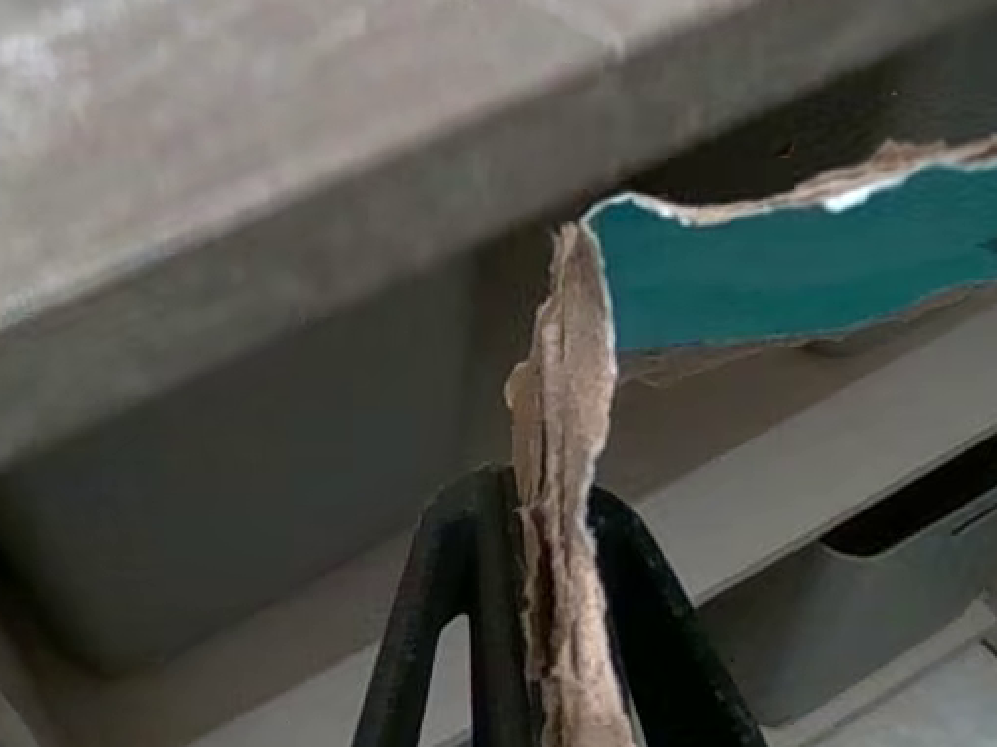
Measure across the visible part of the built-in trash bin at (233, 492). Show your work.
Actual size ≈ 23.3 cm
Endpoints: (31, 590), (469, 379)
Size in pixels = √((469 - 31)² + (590 - 379)²) = 486 px
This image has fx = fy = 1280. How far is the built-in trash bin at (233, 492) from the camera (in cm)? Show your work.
Distance from the camera = focal length · actual size / size in pixels = 1280 · 23.3 / 486 = 61.4 cm
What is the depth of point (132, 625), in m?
0.635
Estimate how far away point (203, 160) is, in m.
0.267
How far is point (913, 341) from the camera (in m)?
0.785
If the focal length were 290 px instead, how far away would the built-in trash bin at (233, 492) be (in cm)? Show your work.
Distance from the camera = focal length · actual size / size in pixels = 290 · 23.3 / 486 = 13.9 cm
